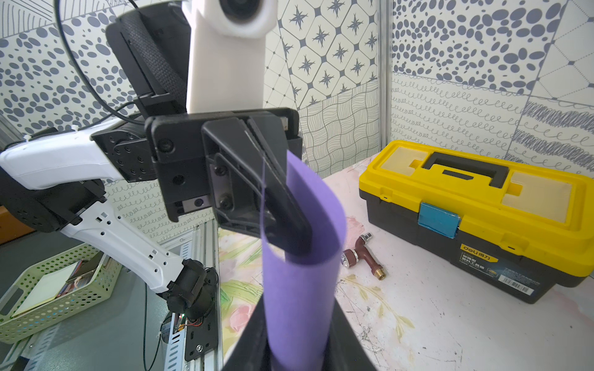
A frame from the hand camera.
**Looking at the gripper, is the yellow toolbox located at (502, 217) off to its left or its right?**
For the yellow toolbox located at (502, 217), it's right.

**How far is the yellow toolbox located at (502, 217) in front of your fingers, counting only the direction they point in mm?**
212 millimeters in the pointing direction.

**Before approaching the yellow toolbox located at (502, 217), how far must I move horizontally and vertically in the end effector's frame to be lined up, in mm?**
Go 330 millimeters to the right and 108 millimeters down.

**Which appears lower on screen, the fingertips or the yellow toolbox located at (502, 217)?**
The fingertips are lower in the image.

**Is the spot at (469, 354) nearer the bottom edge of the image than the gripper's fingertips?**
Yes.

